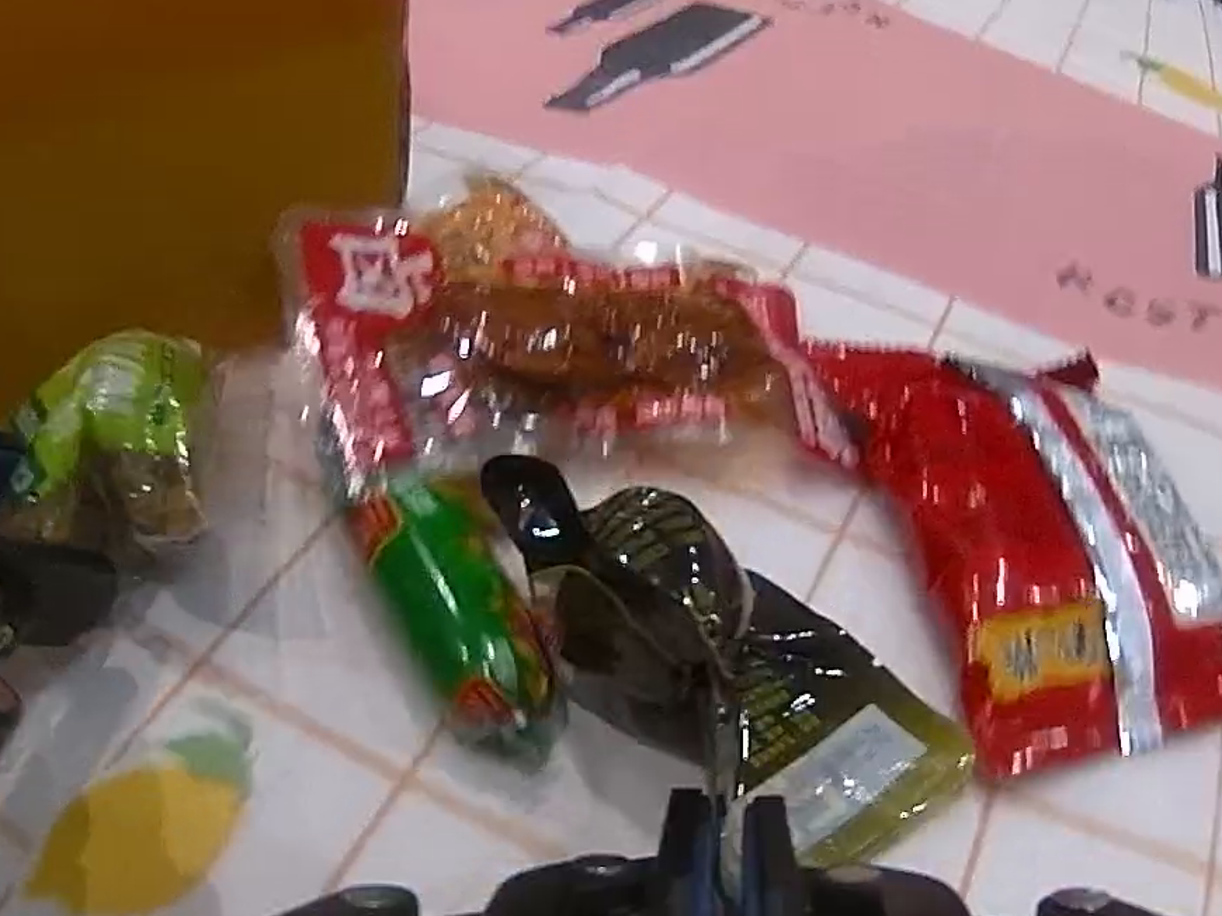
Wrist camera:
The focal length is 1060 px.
Imagine wiping the image blank with a sideways stroke beginning at the left border. Does the red foil bag seen at (x=1073, y=550) vanish ahead of the centre point? no
Scanning the photo from its right edge to its left, does the centre come after or before the red foil bag seen at (x=1073, y=550)? after
